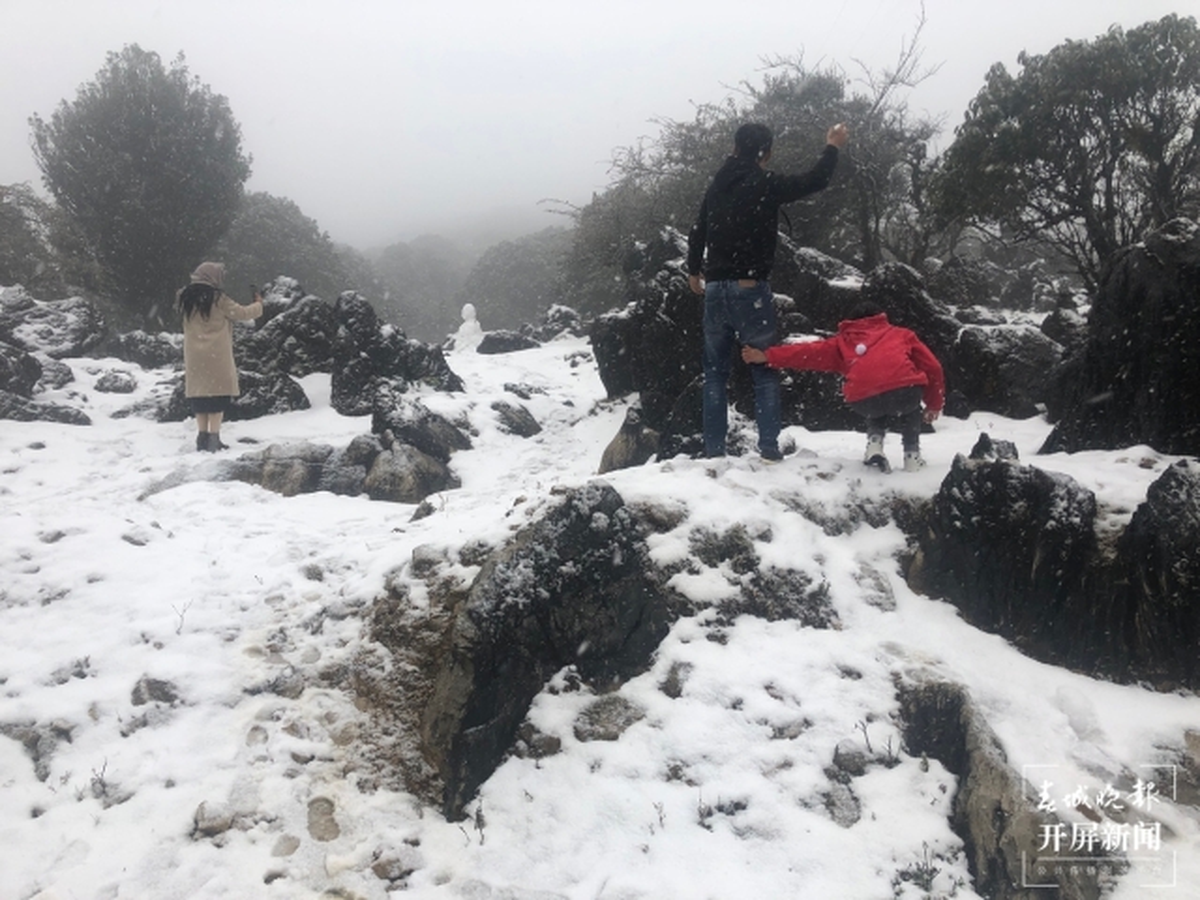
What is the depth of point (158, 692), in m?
3.627
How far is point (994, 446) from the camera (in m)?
4.504
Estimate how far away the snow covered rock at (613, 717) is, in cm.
355.7
